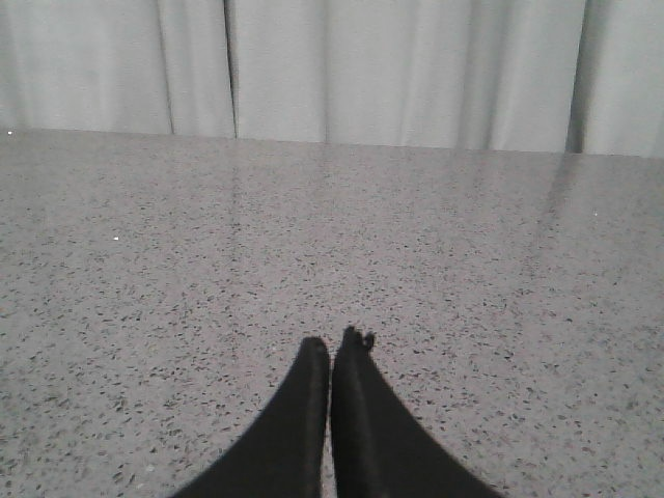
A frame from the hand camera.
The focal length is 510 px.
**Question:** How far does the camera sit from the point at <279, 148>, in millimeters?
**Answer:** 561 millimeters

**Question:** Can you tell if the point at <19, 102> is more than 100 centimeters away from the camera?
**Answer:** no

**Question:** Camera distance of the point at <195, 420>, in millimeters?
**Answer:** 208 millimeters

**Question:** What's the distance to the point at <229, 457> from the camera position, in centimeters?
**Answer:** 7.0 centimeters

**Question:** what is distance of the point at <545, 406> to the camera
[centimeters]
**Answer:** 22.8 centimeters

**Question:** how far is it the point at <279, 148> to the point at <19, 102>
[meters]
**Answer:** 0.287 meters

